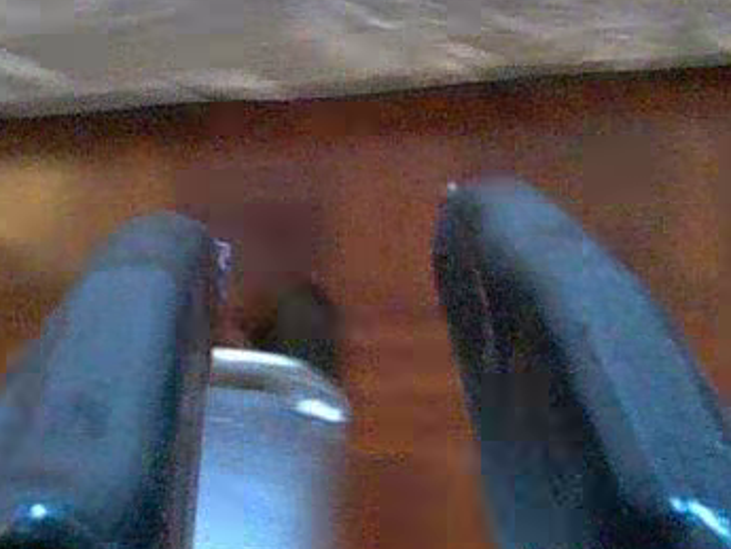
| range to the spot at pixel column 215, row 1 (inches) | 14.3 |
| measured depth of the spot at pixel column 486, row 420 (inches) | 3.2 |
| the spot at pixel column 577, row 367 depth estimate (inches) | 2.5 |
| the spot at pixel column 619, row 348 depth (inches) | 2.6 |
